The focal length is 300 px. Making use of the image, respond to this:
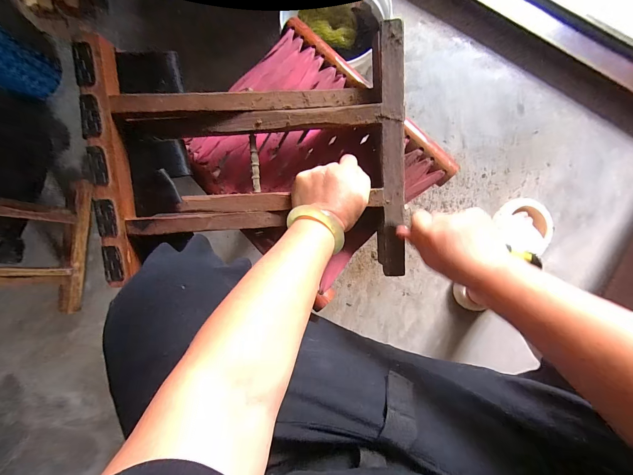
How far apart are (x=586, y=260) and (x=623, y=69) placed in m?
0.46

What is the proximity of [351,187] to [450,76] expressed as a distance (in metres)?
0.61

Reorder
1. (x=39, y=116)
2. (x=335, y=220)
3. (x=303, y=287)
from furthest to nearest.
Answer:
1. (x=39, y=116)
2. (x=335, y=220)
3. (x=303, y=287)

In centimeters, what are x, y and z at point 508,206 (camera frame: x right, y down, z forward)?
(44.4, -7.2, 68.6)

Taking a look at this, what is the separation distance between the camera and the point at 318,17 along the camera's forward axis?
0.64 metres

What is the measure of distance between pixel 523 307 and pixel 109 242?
474 millimetres

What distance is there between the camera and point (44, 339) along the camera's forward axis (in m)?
0.80

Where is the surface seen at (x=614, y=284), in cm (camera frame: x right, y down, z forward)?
(74.3, 11.6, 73.7)

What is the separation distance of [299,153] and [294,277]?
0.23 metres

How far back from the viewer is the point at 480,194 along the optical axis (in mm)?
724

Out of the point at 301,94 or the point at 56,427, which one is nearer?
the point at 301,94

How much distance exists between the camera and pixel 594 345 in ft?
0.77

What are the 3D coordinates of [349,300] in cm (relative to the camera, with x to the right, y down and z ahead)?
(8.1, 15.3, 71.5)

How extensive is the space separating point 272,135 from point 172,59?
0.16 meters

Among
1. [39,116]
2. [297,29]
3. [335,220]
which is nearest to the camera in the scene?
[335,220]

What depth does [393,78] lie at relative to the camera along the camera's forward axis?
0.36 meters

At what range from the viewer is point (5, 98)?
75.1cm

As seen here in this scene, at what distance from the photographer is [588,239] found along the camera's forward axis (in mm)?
681

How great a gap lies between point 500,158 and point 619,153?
27.2cm

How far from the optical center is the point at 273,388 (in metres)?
0.23

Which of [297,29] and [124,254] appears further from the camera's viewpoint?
[297,29]

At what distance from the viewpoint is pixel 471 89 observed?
0.73m
